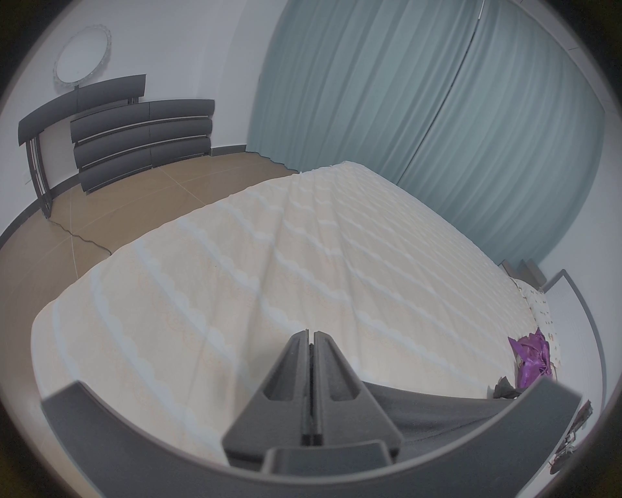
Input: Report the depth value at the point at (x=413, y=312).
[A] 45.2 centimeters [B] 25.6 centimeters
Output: B
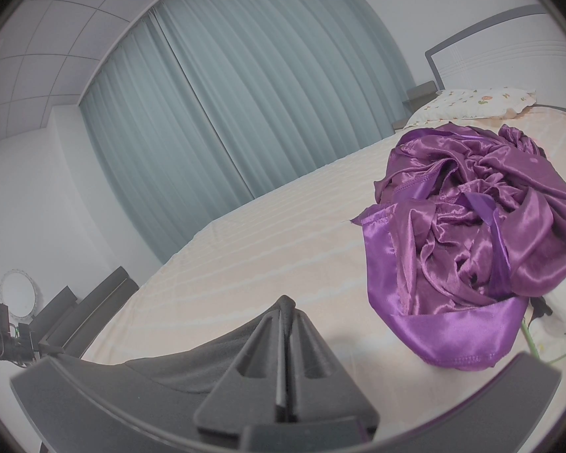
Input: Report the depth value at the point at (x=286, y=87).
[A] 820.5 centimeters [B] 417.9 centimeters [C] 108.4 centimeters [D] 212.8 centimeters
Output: C
